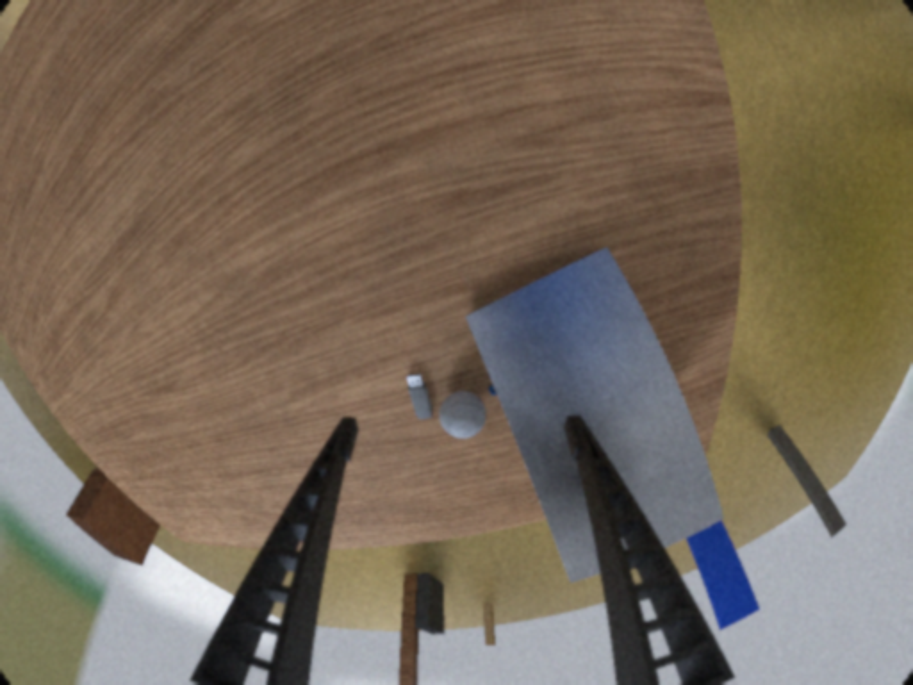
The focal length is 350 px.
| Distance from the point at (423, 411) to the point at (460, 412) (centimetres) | 4.8 cm |
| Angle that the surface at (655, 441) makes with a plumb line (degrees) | 43 deg |
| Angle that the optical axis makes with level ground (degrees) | 57 deg |
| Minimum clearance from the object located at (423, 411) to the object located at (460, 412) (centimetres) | 1.1 cm |
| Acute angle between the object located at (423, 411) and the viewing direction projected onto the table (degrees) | 7 deg |
